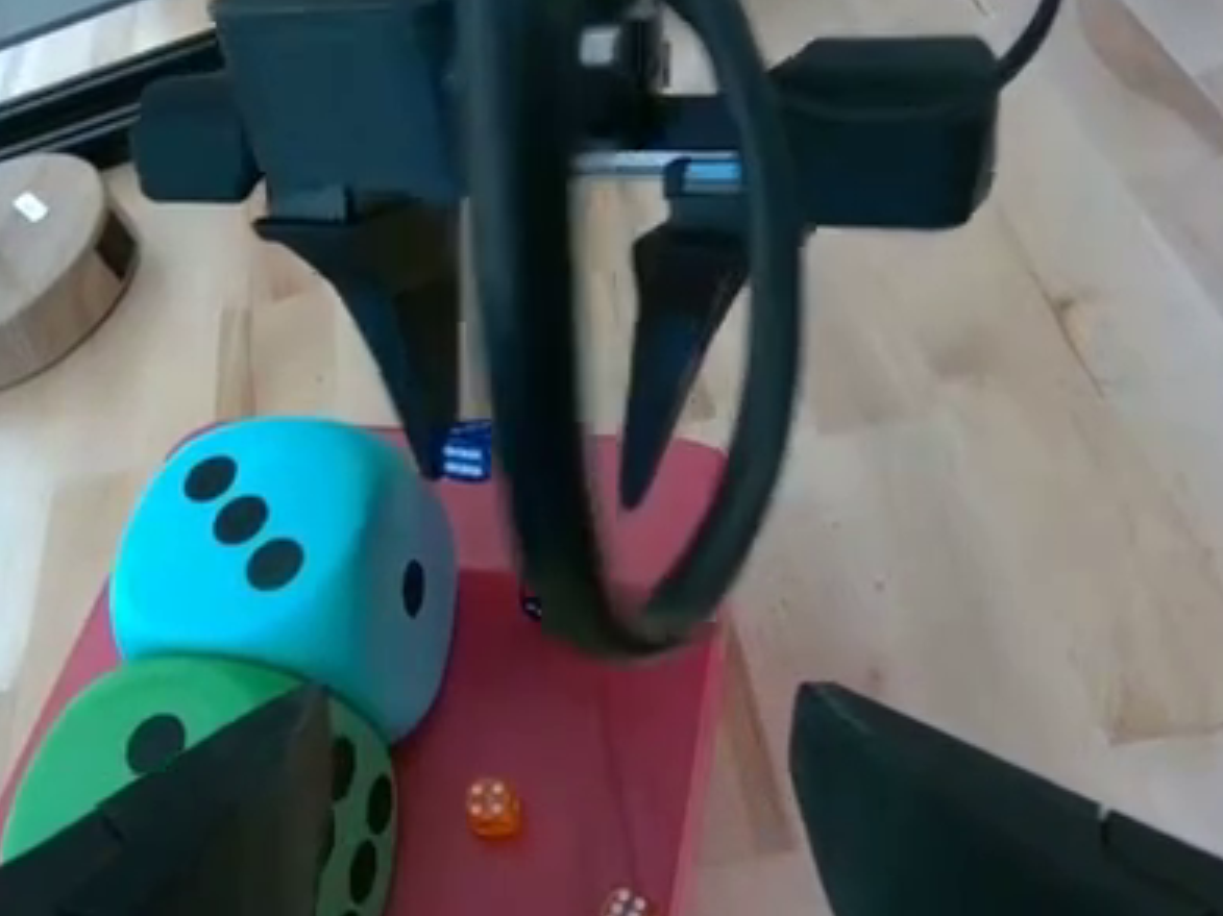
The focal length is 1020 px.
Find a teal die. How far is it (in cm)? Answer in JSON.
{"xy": [289, 564], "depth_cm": 27.5}
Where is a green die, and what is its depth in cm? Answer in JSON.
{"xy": [164, 701], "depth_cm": 26.0}
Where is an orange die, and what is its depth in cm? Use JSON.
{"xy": [489, 798], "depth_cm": 29.9}
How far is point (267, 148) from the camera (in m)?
0.180
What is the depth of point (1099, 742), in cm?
27.1
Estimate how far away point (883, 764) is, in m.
0.087
